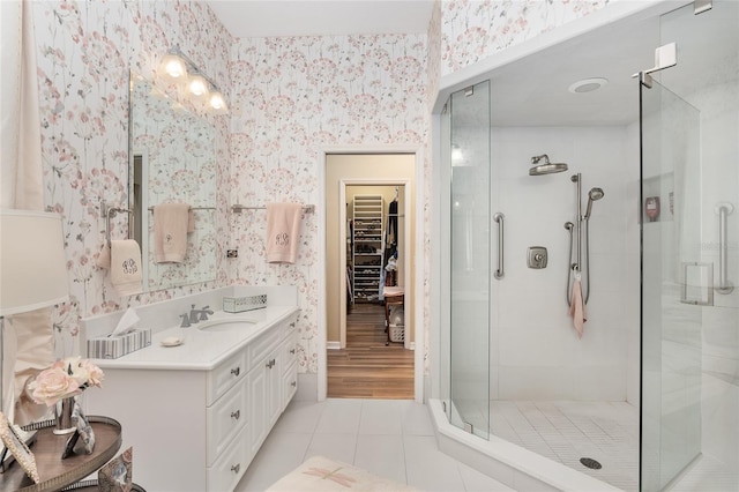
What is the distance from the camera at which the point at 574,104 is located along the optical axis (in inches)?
98.3

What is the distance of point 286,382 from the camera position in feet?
8.76

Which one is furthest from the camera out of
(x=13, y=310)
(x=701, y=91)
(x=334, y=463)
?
(x=334, y=463)

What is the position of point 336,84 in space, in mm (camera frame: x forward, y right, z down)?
(3049, -271, -1329)

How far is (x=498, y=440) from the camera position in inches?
82.5

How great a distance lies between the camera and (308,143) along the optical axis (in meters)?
3.05

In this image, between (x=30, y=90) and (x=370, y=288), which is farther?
(x=370, y=288)

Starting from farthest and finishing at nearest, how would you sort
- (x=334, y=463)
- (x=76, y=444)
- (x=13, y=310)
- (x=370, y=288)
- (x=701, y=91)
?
(x=370, y=288), (x=334, y=463), (x=701, y=91), (x=76, y=444), (x=13, y=310)

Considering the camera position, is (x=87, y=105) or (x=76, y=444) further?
(x=87, y=105)

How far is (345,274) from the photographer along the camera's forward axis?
15.2 ft

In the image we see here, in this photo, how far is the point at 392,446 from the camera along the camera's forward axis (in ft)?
7.70

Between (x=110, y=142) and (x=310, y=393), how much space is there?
7.42ft

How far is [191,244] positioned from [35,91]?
1.34 metres

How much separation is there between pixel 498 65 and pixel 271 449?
258 cm

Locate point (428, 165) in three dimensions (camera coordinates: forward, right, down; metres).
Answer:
(2.90, 0.47, -0.63)

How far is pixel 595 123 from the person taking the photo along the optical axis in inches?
111

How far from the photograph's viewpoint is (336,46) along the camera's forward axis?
3051mm

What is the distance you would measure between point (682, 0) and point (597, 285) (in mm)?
2082

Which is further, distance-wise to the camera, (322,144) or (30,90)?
(322,144)

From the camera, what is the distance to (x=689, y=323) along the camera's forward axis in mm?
1424

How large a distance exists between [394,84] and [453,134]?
0.95 m

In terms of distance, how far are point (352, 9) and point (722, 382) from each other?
9.86 ft

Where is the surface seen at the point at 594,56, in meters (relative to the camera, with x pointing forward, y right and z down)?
(1.86, 1.13, -0.96)
